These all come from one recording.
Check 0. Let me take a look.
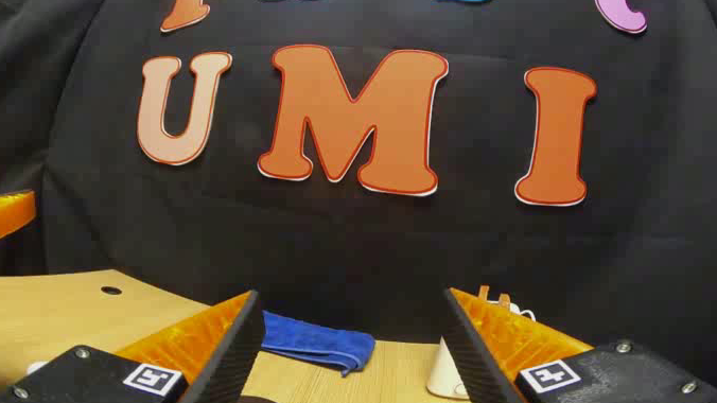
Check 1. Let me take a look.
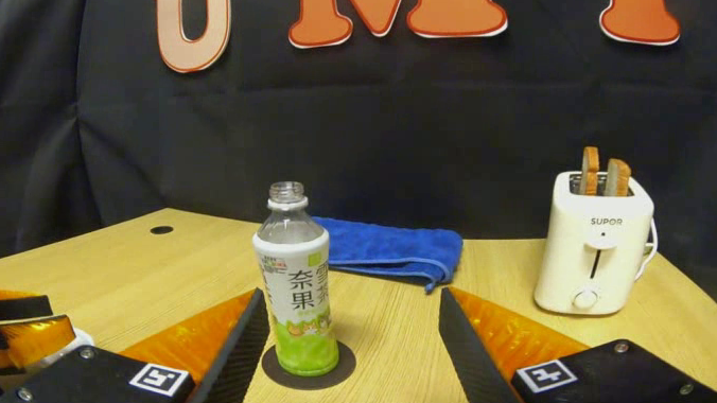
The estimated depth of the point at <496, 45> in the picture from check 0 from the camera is 54.2 centimeters.
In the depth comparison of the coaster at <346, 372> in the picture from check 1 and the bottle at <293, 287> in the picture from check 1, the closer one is the bottle.
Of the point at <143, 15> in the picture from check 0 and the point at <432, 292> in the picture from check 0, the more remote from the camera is the point at <143, 15> in the picture from check 0.
